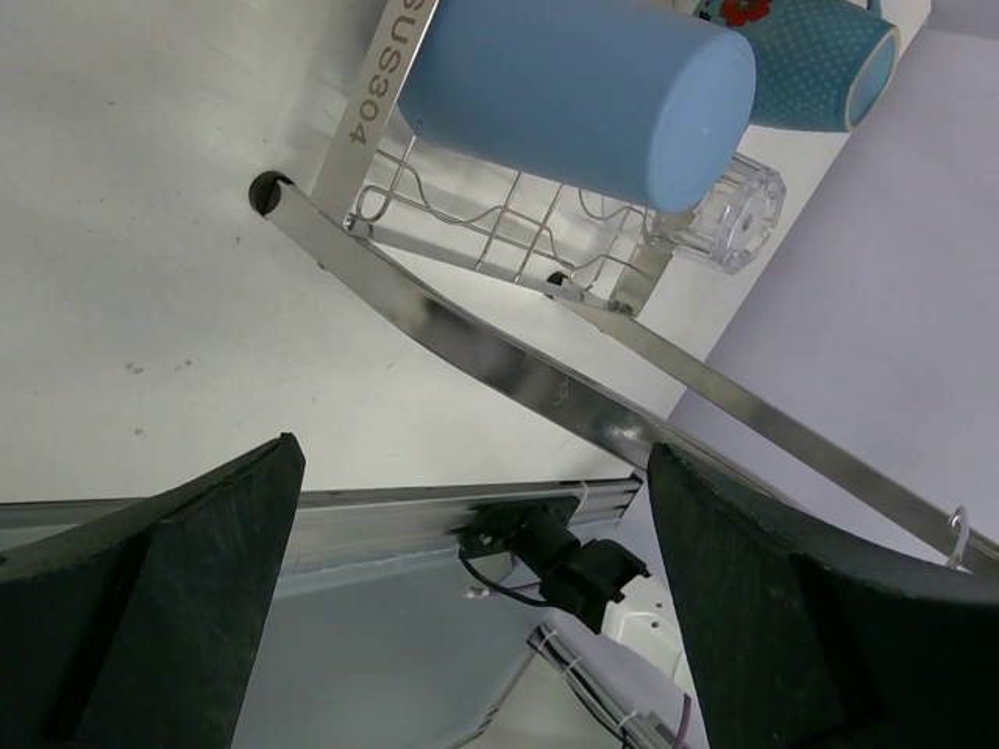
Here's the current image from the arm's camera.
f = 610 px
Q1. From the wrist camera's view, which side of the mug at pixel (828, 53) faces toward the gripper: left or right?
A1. Left.

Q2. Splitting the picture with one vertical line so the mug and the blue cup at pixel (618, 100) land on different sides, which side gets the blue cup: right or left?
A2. Left.

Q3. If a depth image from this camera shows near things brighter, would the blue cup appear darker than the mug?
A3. No.

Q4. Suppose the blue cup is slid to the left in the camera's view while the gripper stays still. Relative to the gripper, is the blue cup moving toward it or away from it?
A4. Toward it.

